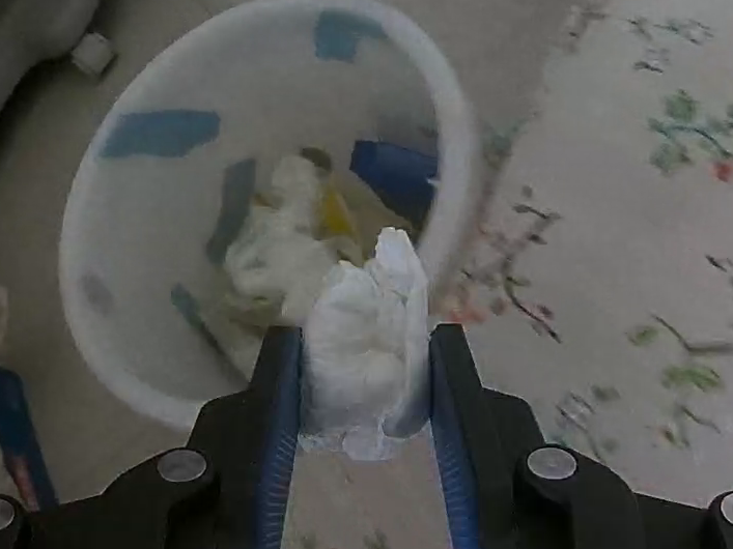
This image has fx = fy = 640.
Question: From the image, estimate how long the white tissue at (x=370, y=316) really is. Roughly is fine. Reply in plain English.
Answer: I'd say 0.04m.

